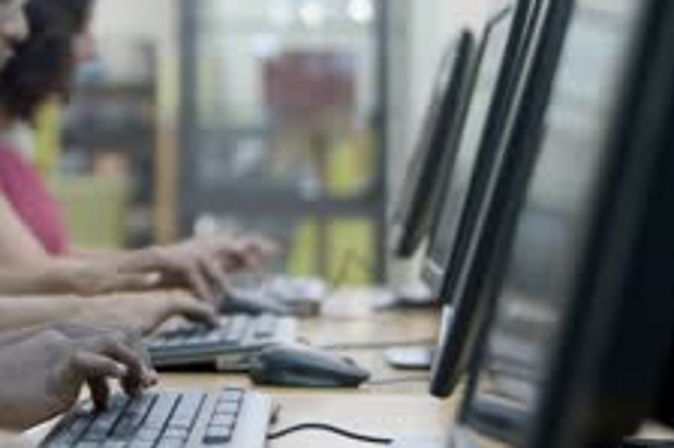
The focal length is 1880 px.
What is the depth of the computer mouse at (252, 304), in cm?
251.6
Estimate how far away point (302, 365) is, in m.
1.807
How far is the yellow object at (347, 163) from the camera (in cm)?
781.6
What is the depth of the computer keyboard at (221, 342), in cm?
195.4
